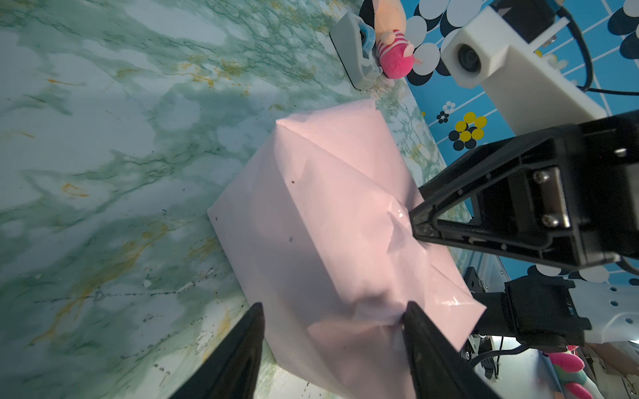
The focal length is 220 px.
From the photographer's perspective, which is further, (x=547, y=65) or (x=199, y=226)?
(x=199, y=226)

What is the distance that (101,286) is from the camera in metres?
0.13

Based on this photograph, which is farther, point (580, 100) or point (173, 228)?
point (173, 228)

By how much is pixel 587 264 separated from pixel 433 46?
656 mm

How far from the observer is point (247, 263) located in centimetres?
15.5

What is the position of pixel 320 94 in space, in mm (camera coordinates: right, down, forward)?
(-19, -128, 336)

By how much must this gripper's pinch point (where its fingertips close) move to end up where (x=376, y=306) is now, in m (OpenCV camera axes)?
(0.019, -0.002, 0.002)

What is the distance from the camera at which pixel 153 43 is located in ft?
0.64

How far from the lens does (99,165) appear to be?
0.482 feet

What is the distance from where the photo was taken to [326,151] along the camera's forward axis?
0.11 metres

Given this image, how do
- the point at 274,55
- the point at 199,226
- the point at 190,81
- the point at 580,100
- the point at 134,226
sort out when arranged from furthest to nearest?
1. the point at 274,55
2. the point at 190,81
3. the point at 199,226
4. the point at 134,226
5. the point at 580,100

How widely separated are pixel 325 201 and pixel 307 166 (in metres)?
0.02

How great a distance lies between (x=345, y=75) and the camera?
1.331ft

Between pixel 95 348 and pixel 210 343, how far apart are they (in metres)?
0.06

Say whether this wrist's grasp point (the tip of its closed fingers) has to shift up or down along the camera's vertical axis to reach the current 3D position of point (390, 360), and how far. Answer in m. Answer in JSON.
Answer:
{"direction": "down", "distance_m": 0.019}

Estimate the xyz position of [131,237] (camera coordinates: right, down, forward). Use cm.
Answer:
(-13.2, 3.2, 14.6)

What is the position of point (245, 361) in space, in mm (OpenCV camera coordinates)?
(-30, 57, 77)

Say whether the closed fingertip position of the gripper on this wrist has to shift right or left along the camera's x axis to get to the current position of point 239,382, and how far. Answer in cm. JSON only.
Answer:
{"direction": "left", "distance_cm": 3.1}

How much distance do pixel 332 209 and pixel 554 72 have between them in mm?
139

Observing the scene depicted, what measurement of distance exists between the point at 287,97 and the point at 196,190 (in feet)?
0.53

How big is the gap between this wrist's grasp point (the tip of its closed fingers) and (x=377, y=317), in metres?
0.02

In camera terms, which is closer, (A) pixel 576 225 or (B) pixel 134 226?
(A) pixel 576 225

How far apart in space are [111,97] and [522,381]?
75.1 cm

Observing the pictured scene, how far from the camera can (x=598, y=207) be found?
4.18 inches

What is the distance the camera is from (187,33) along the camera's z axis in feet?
0.73

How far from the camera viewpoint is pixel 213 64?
22.9cm

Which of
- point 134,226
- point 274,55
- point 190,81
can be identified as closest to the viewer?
point 134,226
